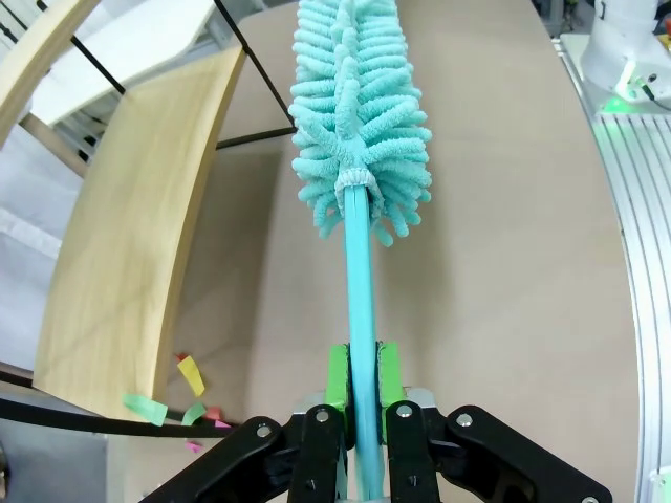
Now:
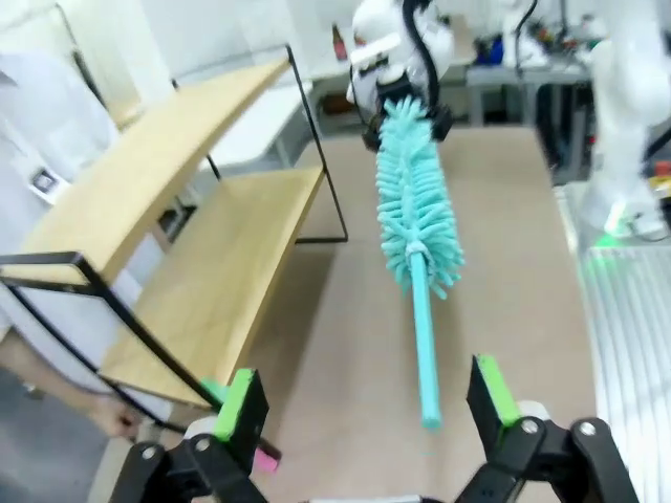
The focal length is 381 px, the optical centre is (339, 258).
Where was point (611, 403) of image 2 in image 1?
[640, 314]
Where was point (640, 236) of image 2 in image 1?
[656, 102]
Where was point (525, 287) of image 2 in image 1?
[536, 174]
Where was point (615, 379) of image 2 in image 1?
[644, 281]
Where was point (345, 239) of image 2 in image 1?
[295, 129]
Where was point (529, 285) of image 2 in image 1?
[541, 171]
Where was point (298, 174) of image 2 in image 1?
[209, 65]
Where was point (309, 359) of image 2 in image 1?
[269, 300]
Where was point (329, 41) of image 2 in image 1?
out of view
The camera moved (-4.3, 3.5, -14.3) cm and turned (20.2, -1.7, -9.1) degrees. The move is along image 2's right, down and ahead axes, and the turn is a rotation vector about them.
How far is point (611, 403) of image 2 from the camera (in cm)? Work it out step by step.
Match in image 1: (640, 314)
Lens distortion: too large to triangulate
Estimated depth: about 47.6 cm
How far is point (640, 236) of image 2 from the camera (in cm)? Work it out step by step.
Match in image 1: (656, 102)
Lens distortion: too large to triangulate
Estimated depth: about 65.6 cm
